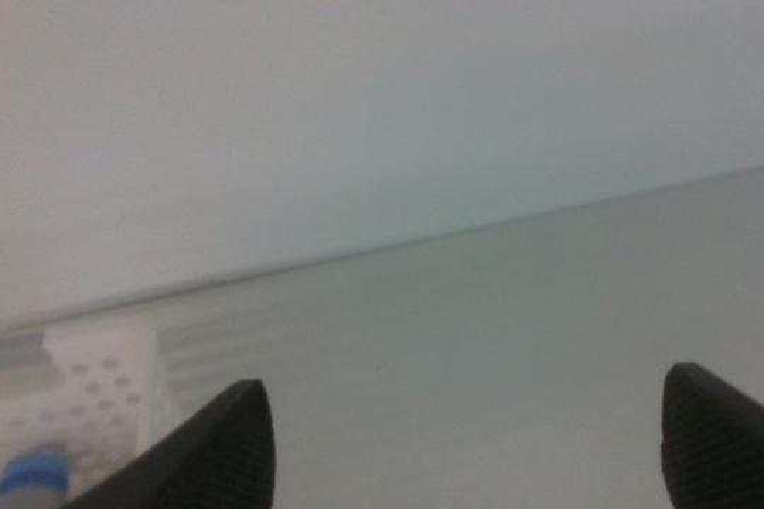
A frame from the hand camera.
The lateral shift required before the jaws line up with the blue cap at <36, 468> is 22.9 centimeters left.
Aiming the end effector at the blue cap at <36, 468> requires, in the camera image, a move down.
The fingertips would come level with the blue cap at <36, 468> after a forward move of 18.3 centimeters.
